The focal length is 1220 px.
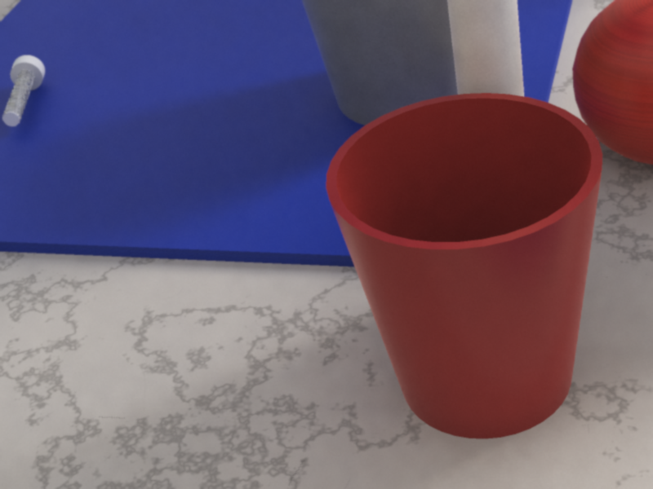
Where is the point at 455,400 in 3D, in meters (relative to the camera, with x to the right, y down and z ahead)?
(0.038, 0.046, 0.356)

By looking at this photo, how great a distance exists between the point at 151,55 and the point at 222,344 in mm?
221

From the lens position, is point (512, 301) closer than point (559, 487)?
Yes

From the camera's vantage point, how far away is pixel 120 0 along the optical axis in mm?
653

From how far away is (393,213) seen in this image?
0.376 meters

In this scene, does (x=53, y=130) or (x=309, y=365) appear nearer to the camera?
(x=309, y=365)

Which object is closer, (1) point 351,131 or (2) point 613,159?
(2) point 613,159

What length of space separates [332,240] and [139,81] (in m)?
0.173

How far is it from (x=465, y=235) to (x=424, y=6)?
0.377 feet

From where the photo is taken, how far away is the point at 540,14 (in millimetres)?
564

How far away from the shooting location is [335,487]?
0.361 meters

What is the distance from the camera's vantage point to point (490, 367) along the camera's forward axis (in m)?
0.343

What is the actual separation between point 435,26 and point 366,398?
160mm

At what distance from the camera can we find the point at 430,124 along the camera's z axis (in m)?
0.370

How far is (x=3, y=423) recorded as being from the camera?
0.407 meters

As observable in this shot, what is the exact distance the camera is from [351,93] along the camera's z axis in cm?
50.2

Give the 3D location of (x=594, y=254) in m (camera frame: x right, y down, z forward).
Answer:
(0.094, 0.004, 0.428)
